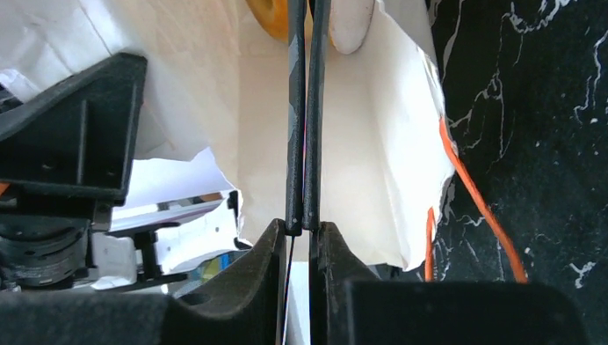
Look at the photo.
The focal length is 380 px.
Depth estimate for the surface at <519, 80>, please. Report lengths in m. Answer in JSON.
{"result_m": 0.161}
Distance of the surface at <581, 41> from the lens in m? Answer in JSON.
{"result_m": 0.128}
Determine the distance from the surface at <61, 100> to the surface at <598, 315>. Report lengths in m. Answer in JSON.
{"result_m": 0.249}
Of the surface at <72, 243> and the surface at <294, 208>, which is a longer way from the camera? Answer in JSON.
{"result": "surface at <72, 243>"}
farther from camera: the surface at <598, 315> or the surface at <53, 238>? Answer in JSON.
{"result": "surface at <53, 238>"}
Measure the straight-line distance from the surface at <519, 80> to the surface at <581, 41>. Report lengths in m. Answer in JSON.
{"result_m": 0.034}
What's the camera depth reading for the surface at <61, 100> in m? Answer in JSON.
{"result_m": 0.186}
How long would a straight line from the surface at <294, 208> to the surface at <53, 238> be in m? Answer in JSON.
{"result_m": 0.197}
